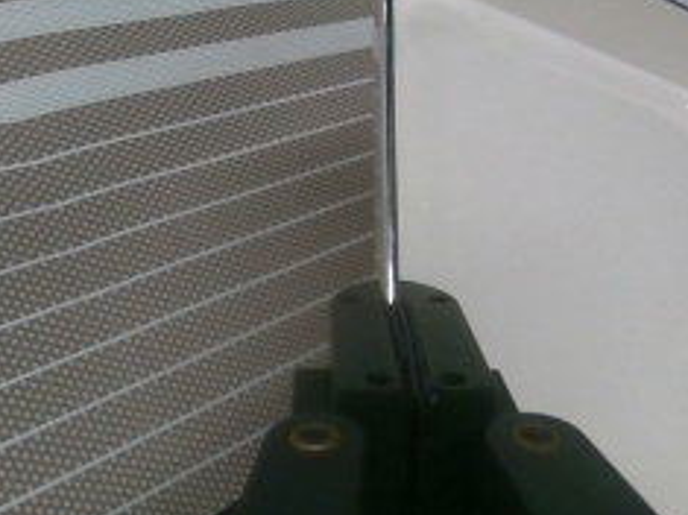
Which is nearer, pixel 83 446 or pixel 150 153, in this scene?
pixel 83 446

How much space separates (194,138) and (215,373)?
0.07 m

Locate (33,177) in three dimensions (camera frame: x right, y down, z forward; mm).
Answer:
(-79, -20, 161)

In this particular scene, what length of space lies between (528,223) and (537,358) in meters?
0.03

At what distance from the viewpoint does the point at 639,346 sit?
0.17 meters

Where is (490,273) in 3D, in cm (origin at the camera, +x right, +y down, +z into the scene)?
(3.3, 0.4, 14.5)

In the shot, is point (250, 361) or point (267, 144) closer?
point (250, 361)

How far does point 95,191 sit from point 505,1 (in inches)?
4.66

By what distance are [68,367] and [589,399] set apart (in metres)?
0.13

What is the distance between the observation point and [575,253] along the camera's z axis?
0.537 feet

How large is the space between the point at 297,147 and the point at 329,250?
3.4 centimetres

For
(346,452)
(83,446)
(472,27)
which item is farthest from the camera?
(472,27)

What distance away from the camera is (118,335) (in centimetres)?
15.7

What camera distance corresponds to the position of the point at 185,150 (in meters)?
0.18

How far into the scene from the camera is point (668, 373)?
166mm

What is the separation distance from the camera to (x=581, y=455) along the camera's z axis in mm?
67

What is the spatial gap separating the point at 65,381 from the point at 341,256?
8.7 cm

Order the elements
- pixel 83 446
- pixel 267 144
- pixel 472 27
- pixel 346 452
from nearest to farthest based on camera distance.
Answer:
1. pixel 346 452
2. pixel 83 446
3. pixel 472 27
4. pixel 267 144

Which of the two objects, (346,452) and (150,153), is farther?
(150,153)

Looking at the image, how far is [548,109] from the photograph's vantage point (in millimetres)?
173

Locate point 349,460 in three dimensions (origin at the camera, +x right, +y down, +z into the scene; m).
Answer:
(0.001, 0.022, 0.066)

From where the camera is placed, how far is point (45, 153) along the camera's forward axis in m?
0.17

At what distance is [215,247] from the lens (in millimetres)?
177
